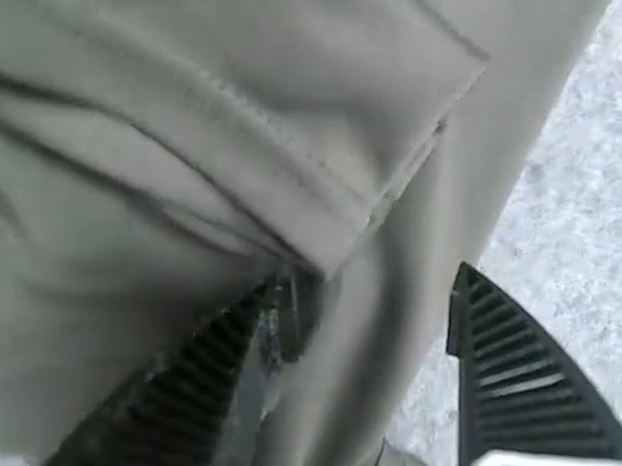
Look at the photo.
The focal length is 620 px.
Please tell me the depth of the shirt at (253, 116) as seen from the camera. Tell me briefly.
Roughly 12.0 centimeters.

How much farther into the scene does the spot at (542, 248) lie than the spot at (393, 39)? Tell me briefly.
Close to 8.4 centimeters.

how far between the spot at (533, 230) and the spot at (542, 248)
Answer in a sentence.
The distance is about 0.9 centimeters.

